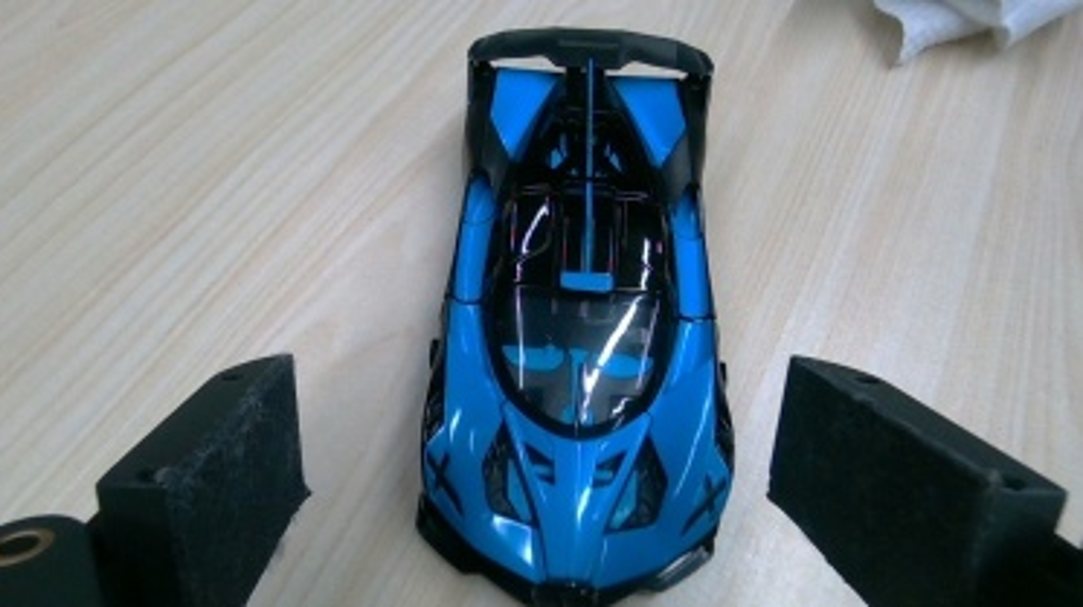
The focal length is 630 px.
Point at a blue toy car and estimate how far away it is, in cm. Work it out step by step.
Pixel: (579, 437)
Endpoints: (443, 314), (713, 324)
Apparent size = √((713 - 443)² + (324 - 314)²) = 270 px
Real size ≈ 6.2 cm
Distance from the camera = focal length × real size / apparent size = 630 × 6.2 / 270 = 14.5 cm
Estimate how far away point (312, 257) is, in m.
0.184
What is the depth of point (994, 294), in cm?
17.7
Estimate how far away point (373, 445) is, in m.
0.158
